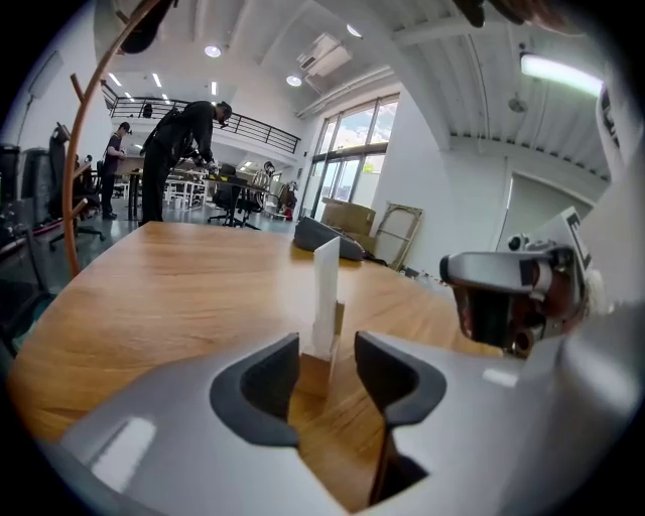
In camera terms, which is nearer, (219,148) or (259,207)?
(259,207)

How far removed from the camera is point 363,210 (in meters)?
2.35

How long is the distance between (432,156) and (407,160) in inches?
18.99

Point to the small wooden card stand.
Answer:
(325, 292)

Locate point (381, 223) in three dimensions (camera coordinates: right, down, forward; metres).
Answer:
(1.093, -0.670, 2.794)

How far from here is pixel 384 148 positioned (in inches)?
114.70

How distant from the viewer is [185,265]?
0.26 metres

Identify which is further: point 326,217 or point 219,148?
point 219,148

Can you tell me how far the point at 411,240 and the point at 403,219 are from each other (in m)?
0.43

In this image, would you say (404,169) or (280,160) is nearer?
(404,169)

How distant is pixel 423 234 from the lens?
2227 millimetres

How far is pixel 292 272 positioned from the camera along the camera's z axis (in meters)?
0.38

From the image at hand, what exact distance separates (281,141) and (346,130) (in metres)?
2.59

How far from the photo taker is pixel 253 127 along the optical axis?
13.572ft

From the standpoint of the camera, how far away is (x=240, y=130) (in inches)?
156.38

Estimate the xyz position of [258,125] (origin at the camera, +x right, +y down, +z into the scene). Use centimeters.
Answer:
(-238.8, -478.0, 418.2)

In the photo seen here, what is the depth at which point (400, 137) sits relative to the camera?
95.53 inches

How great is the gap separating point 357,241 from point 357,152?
9.018ft
